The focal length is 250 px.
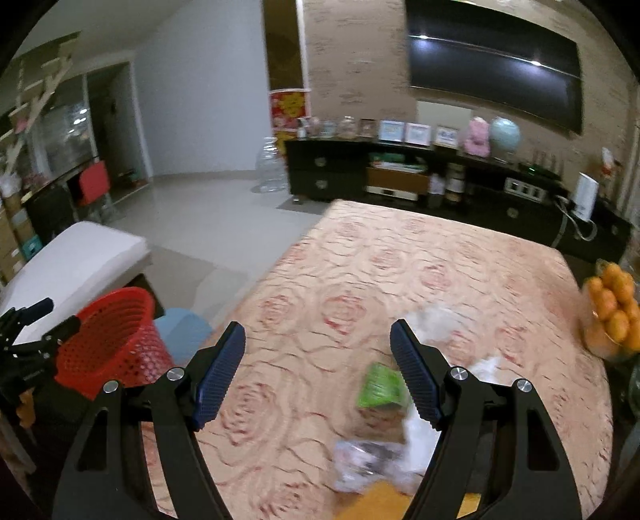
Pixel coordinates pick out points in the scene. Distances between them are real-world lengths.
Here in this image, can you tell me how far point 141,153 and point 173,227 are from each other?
2398 millimetres

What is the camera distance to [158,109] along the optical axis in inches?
85.64

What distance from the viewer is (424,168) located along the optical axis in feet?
3.964

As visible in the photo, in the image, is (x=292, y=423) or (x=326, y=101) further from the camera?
(x=326, y=101)

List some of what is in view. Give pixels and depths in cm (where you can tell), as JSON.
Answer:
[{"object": "basket", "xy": [111, 343]}, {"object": "peach rose-patterned cloth", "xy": [380, 272], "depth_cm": 40.4}, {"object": "clear bag", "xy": [367, 460]}, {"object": "white crumpled wad", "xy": [436, 318], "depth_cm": 26.2}, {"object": "green wrapper", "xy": [378, 385], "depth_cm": 22.2}, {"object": "blue stool", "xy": [184, 335], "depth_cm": 45.4}]

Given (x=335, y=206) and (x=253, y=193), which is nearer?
(x=335, y=206)

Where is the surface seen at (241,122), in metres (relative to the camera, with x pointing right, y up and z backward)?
(-0.698, 1.291, -1.911)

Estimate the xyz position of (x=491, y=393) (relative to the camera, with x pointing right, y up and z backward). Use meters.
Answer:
(0.061, -0.045, -0.062)

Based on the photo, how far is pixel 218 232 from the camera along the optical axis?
1431 millimetres

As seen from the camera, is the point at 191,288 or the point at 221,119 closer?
the point at 191,288

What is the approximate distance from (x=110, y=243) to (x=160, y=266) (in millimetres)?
739

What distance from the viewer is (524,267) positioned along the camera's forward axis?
0.384 m

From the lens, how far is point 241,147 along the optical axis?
2.082 m

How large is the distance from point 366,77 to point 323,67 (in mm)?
324

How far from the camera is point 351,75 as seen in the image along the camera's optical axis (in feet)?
4.327

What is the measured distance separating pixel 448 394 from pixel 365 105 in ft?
5.880

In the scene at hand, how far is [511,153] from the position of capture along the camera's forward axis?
0.956 m

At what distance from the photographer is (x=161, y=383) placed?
6.3 cm
